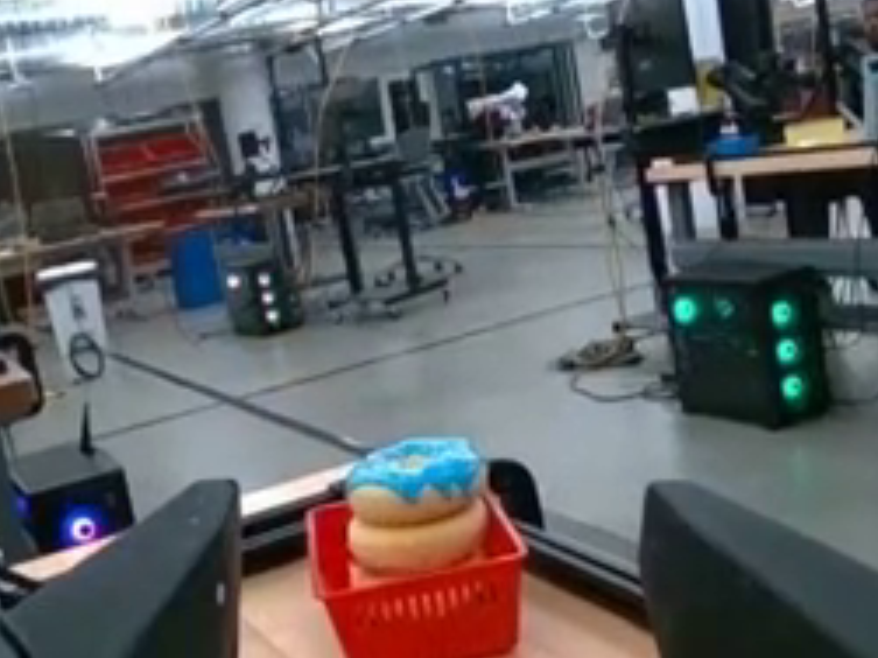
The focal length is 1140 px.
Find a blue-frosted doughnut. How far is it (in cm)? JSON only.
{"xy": [418, 481], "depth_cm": 63.0}
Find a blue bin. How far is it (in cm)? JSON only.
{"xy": [194, 267], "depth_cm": 566.3}
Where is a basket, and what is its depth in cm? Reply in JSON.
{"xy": [435, 621], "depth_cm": 59.0}
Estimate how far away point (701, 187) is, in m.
3.81
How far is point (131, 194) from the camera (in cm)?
540.5
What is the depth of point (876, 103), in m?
3.09
